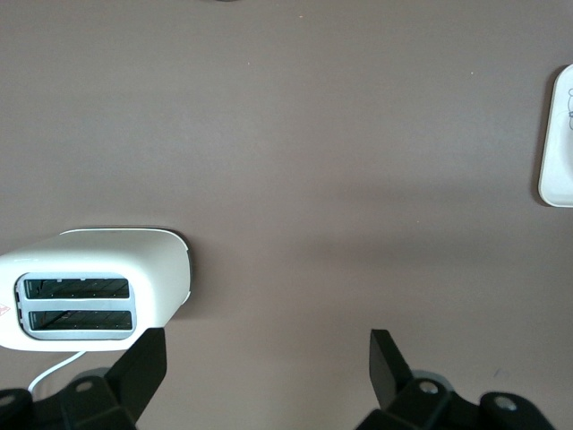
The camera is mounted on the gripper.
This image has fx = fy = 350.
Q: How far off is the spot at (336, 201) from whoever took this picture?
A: 567 mm, roughly.
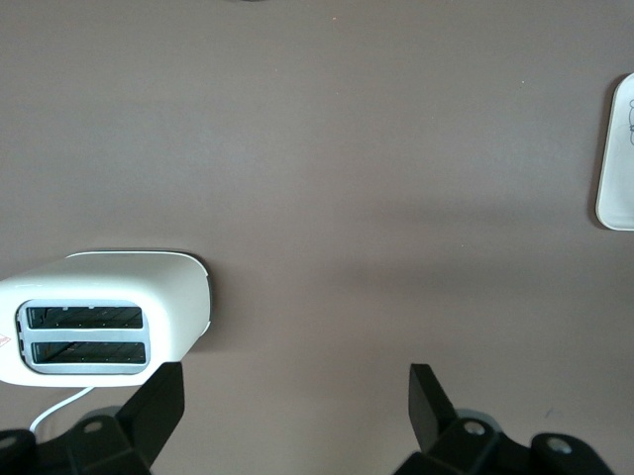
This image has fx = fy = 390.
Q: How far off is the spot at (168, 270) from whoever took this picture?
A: 489 mm, roughly.
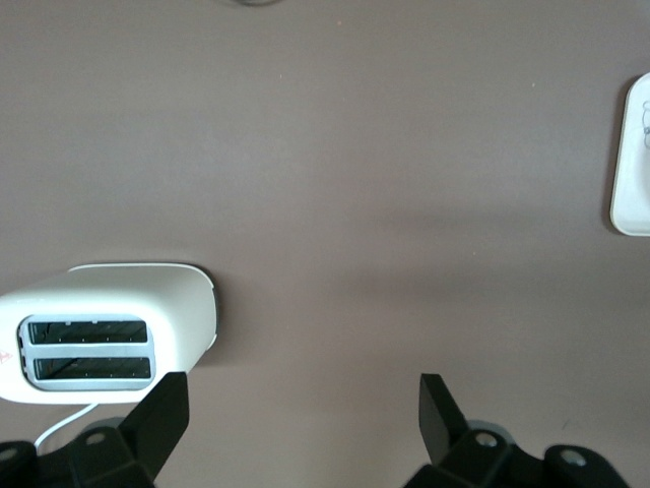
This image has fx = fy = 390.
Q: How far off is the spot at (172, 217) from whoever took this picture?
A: 563 mm, roughly.
